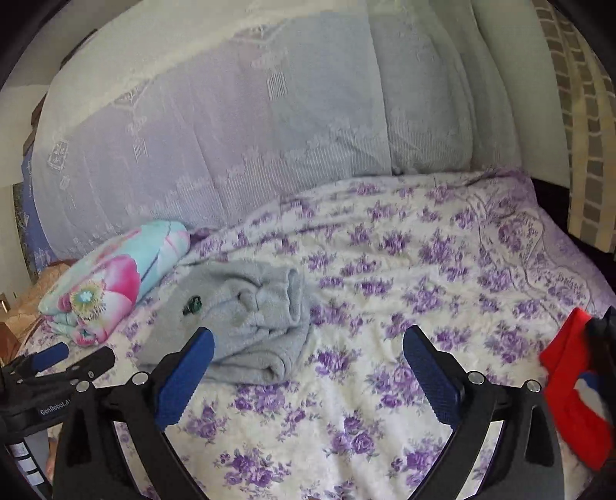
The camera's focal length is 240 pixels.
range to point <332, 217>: 487 millimetres
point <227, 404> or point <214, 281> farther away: point <214, 281>
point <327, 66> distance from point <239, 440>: 688 millimetres
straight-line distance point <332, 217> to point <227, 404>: 393 millimetres
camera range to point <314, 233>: 485 millimetres
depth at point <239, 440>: 180 millimetres
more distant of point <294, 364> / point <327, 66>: point <327, 66>
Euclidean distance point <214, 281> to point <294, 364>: 188 millimetres
